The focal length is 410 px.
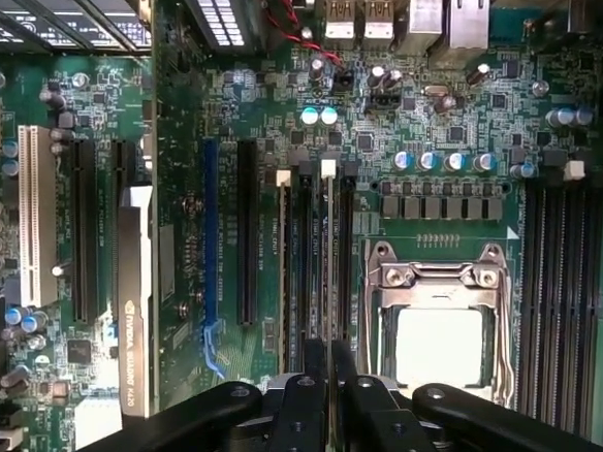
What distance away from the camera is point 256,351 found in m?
0.207

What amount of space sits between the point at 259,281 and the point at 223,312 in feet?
0.081

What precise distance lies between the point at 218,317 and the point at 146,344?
0.072 metres

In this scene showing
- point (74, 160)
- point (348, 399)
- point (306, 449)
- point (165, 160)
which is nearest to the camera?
point (306, 449)

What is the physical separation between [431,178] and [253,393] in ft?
0.475

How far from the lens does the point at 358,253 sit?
8.05 inches

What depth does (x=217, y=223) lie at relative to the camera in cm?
20.3

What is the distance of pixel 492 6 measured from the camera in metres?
0.185

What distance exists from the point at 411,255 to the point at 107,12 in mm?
172

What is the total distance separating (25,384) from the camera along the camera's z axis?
203 millimetres

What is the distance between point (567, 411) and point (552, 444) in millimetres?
165

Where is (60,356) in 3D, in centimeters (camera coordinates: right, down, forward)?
(-12.4, 6.7, 20.5)

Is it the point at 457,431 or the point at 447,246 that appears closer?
the point at 457,431

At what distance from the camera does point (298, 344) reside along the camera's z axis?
0.667 feet

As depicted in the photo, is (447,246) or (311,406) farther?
(447,246)

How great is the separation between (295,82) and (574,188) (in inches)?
5.67

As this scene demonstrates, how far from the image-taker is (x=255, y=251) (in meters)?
0.202

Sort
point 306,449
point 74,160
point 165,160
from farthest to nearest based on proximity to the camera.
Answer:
point 74,160
point 165,160
point 306,449

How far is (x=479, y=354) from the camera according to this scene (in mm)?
202

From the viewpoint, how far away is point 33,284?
0.188m

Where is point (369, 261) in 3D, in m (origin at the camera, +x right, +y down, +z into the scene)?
(0.034, 0.018, 0.204)

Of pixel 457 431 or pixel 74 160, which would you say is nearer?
pixel 457 431

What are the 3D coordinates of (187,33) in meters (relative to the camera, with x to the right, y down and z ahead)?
(-0.045, -0.076, 0.159)
